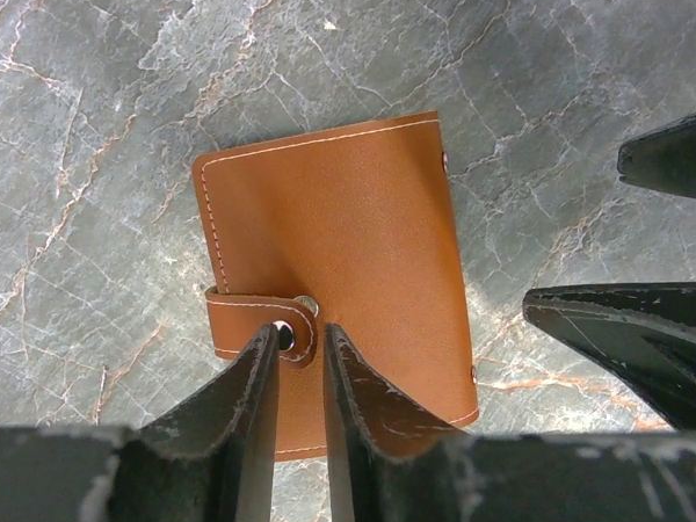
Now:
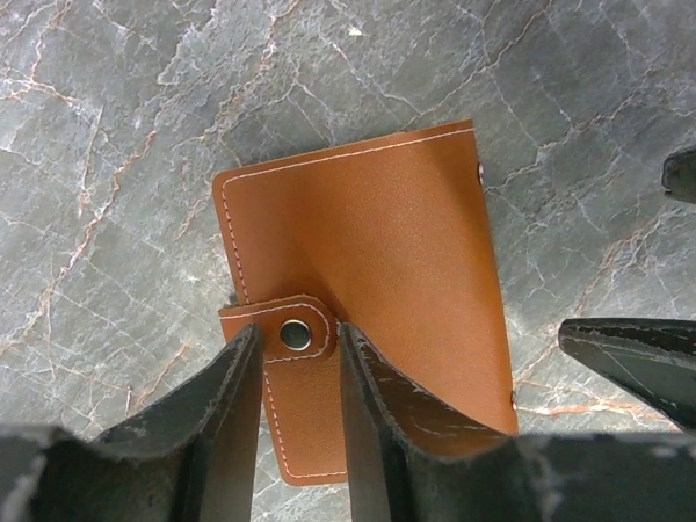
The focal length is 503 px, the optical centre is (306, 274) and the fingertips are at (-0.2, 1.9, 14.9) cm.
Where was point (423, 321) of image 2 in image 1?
[392, 299]
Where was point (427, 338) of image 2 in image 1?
[395, 315]
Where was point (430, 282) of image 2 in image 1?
[398, 262]
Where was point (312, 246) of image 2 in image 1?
[288, 228]
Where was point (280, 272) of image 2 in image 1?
[256, 253]
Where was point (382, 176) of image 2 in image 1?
[355, 161]
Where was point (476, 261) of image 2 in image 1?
[440, 242]
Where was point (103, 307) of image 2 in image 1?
[80, 288]
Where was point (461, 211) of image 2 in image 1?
[427, 195]
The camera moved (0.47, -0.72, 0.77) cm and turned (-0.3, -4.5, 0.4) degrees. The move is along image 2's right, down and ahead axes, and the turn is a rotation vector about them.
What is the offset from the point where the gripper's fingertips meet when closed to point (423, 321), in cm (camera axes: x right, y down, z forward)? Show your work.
Match in image 1: (392, 299)
Lens distortion: small
Corrected for the turn = (392, 299) rotated by (0.3, 4.5, -0.4) degrees = (433, 296)
Parallax in y = 296 - 321 = -25 px
Pixels from centre = 296 - 274 = 22 px
Depth = (focal length × move down - pixels from centre × move ahead) / parallax = (503 × (-0.72) - 22 × 0.77) / (-25) = (-362.16 - 16.94) / (-25) = -379.1 / (-25) = 15.2 cm
Right of the camera = (x - centre x) × depth / focal length = (423 - 306) × 15.2 / 503 = 3.5 cm
Down from the camera = (y - centre y) × depth / focal length = (321 - 274) × 15.2 / 503 = 1.4 cm
From the fingertips = (right, down, depth) - fingertips = (3.5, 1.4, 15.2) - (-0.2, 1.9, 14.9) = (3.7, -0.5, 0.3) cm
Between the fingers? maybe
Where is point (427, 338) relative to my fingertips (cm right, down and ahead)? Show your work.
Match in image 1: (395, 315)
Lens distortion: small
Corrected for the turn = (395, 315) rotated by (0.3, 4.5, -0.4) degrees = (437, 312)
Parallax in y = 312 - 338 = -26 px
Pixels from centre = 312 - 274 = 38 px
Depth = (focal length × move down - pixels from centre × move ahead) / parallax = (503 × (-0.72) - 38 × 0.77) / (-26) = (-362.16 - 29.26) / (-26) = -391.42 / (-26) = 15.1 cm
Right of the camera = (x - centre x) × depth / focal length = (427 - 306) × 15.1 / 503 = 3.6 cm
Down from the camera = (y - centre y) × depth / focal length = (338 - 274) × 15.1 / 503 = 1.9 cm
From the fingertips = (right, down, depth) - fingertips = (3.6, 1.9, 15.1) - (-0.2, 1.9, 14.9) = (3.8, 0.0, 0.2) cm
Between the fingers? maybe
